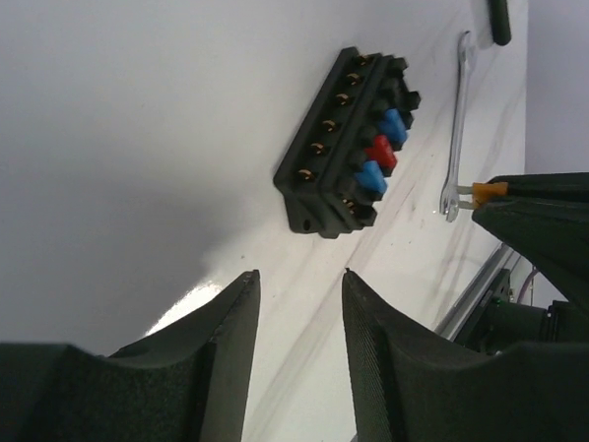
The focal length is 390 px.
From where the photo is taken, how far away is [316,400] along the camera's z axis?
0.22 m

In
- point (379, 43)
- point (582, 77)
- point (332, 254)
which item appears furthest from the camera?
point (582, 77)

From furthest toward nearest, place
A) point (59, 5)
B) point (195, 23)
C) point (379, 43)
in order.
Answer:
1. point (379, 43)
2. point (195, 23)
3. point (59, 5)

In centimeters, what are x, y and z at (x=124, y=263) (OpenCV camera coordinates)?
(-5.6, 1.4, 12.8)

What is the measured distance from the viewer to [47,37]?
0.11 metres

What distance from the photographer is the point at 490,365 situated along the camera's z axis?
0.04m

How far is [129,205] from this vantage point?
128 millimetres

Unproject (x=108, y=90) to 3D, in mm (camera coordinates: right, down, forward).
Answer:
(-58, -41, 121)

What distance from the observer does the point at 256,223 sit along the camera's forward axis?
0.567 feet

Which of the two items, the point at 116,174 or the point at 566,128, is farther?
the point at 566,128

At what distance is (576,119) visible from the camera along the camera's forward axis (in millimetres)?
556

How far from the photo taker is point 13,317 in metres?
0.11

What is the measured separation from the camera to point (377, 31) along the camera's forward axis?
238 millimetres

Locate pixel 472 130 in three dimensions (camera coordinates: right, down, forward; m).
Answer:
(0.182, -0.092, 0.391)

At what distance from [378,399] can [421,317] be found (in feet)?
0.89

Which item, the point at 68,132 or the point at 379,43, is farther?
the point at 379,43

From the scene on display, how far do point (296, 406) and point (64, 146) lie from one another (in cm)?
16.7

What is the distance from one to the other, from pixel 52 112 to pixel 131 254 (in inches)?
1.91

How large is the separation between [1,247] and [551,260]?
0.18 metres

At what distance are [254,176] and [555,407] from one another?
149 mm

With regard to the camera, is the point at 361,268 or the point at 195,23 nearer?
the point at 195,23

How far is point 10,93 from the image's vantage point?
102mm

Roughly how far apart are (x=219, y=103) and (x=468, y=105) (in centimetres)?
30.8
